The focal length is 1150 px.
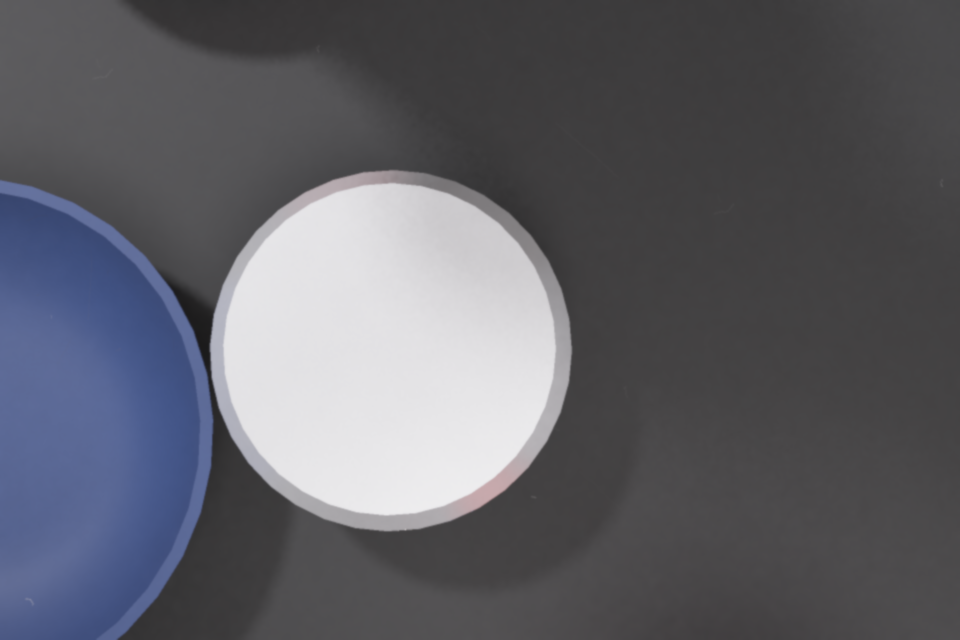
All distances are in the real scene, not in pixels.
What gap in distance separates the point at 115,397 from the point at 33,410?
0.021 m

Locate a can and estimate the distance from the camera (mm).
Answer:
(391, 350), 266 mm

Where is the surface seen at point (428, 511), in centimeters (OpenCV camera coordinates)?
(-1.2, 4.4, 26.3)

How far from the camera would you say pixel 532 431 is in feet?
0.866

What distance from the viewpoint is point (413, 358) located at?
0.871ft

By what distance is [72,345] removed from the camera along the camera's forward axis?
29.7cm

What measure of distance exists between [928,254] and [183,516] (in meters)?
0.202

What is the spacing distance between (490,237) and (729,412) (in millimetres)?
82

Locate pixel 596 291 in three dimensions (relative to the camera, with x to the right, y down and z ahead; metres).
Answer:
(0.031, -0.008, 0.302)

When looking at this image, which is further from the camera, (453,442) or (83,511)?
(83,511)

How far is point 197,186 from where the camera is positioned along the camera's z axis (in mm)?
305

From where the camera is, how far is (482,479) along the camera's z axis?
263 millimetres

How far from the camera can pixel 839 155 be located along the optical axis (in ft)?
1.000

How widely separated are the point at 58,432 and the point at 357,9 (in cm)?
13.6

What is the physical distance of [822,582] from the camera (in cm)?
29.5

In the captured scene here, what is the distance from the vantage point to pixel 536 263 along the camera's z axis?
268 mm

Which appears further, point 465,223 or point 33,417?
point 33,417
